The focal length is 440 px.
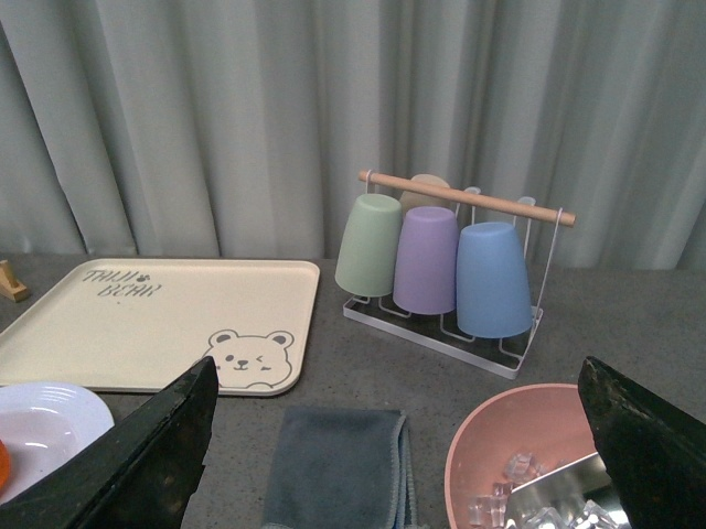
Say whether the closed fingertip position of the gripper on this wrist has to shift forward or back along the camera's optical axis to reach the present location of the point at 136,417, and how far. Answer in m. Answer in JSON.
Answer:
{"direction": "back", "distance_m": 0.024}

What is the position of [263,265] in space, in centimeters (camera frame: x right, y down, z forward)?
(-14.6, -0.8, 71.1)

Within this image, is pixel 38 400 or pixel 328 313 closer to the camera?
pixel 38 400

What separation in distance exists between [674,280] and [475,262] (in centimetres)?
44.4

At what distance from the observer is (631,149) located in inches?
24.50

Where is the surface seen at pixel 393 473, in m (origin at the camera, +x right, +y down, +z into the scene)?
(0.034, 0.174, 0.374)

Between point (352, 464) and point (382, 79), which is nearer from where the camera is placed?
point (352, 464)

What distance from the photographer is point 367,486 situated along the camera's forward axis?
0.37 metres

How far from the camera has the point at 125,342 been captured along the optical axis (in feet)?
1.80

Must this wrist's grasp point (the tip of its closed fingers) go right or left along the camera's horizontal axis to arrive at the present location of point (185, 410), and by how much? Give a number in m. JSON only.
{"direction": "left", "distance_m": 0.039}

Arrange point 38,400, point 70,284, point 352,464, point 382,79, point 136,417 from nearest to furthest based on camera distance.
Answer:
1. point 136,417
2. point 352,464
3. point 38,400
4. point 382,79
5. point 70,284

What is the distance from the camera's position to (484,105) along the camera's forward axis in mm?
633

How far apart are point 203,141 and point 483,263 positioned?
17.62 inches

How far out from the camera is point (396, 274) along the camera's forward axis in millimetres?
505

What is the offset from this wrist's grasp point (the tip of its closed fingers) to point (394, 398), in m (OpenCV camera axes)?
(0.035, 0.114, 0.364)

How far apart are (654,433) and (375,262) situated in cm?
43.0

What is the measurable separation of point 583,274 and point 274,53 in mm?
562

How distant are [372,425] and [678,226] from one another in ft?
1.90

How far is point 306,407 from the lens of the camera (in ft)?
1.45

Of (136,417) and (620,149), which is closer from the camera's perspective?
(136,417)

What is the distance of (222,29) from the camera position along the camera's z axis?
0.55m

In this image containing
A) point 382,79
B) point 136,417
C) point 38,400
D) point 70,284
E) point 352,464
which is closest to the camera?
point 136,417

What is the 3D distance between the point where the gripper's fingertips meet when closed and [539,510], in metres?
0.28

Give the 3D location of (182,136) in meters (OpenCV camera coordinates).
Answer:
(-0.244, -0.191, 0.624)

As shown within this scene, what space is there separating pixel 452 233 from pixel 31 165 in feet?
2.10

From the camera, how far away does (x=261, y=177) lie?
2.151 feet

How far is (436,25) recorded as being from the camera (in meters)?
0.57
